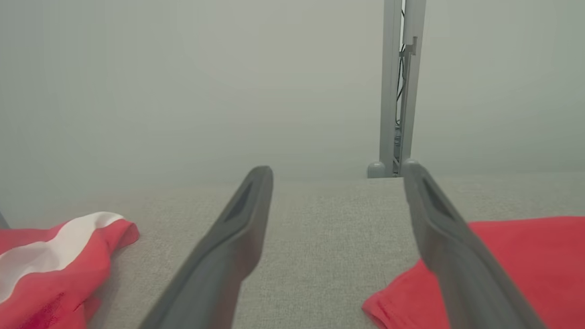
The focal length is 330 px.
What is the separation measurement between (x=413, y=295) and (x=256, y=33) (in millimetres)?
519

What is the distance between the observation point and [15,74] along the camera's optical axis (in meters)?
0.697

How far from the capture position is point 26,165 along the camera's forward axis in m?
0.809

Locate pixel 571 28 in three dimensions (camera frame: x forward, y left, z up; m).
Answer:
(0.519, -0.515, 0.253)

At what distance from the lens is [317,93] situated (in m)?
0.643

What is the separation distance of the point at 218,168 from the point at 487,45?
0.604 meters

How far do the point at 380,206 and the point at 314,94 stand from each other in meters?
0.340

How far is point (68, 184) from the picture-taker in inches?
32.41

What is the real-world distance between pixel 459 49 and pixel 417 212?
606 millimetres

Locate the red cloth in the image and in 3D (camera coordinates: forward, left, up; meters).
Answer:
(16, 291), at (0.256, 0.192, -0.089)

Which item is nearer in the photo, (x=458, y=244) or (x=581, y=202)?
(x=458, y=244)

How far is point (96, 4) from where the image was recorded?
0.610 meters

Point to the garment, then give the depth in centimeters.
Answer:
(572, 270), 20.0 centimeters

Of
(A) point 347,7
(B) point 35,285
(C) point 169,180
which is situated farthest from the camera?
(C) point 169,180

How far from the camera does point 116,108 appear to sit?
0.710m

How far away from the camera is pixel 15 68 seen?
2.267ft

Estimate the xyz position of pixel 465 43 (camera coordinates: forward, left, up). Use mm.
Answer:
(565, -322, 228)

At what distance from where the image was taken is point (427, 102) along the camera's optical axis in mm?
634

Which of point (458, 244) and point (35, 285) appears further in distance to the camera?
point (35, 285)
